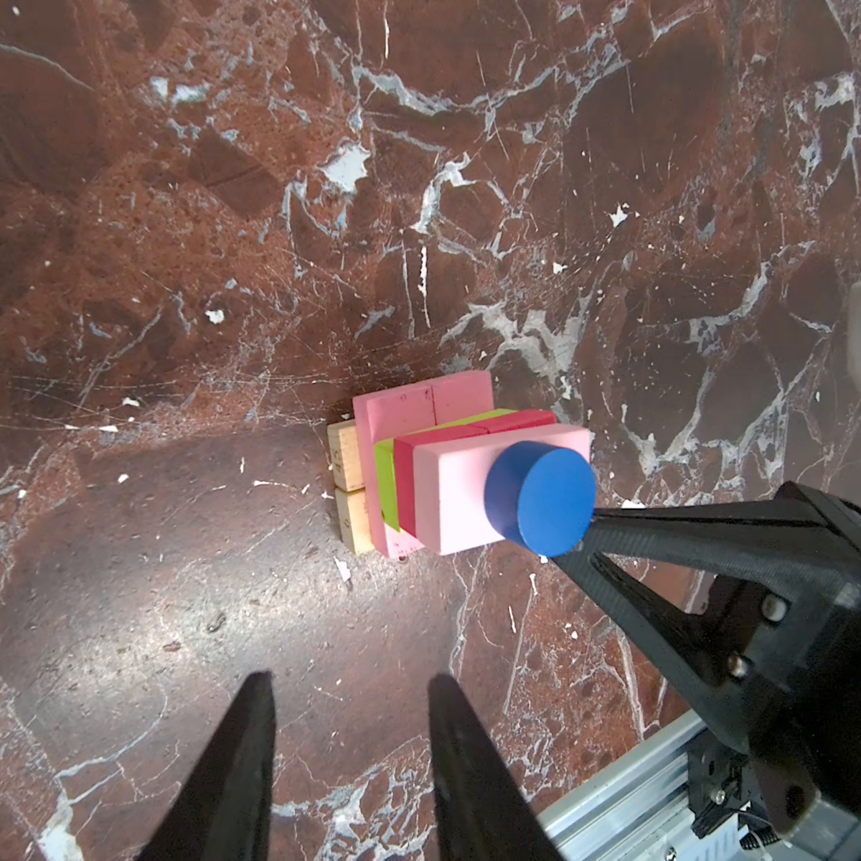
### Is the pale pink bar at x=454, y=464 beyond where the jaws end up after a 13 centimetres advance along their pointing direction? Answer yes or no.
No.

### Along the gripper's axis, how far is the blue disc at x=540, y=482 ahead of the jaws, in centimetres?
5.4

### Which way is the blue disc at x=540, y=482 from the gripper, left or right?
right

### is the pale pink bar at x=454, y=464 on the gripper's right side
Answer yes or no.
Yes.

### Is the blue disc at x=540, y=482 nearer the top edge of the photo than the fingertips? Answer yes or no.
Yes.

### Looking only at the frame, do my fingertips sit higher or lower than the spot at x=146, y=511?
Lower.

